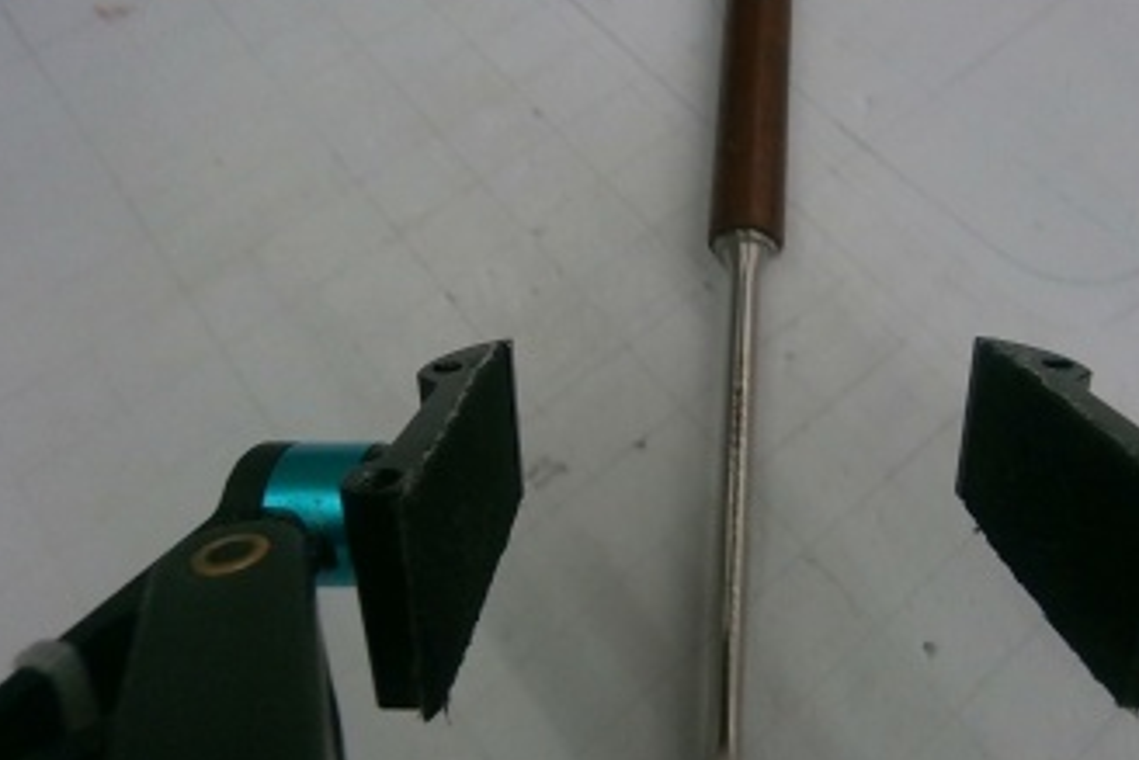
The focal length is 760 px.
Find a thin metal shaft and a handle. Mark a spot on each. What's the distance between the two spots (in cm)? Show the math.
Thin metal shaft: pixel (741, 248), depth ≈ 17.0 cm
Handle: pixel (758, 19), depth ≈ 19.0 cm
Offset across the image ≈ 6.2 cm
Depth offset = 19.0 - 17.0 = 2.0 cm
Total distance = √(offset across the image² + depth offset²) = √(6.2² + 2.0²) = 6.5 cm
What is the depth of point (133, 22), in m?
0.211
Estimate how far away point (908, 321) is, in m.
0.170
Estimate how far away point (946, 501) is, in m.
0.154
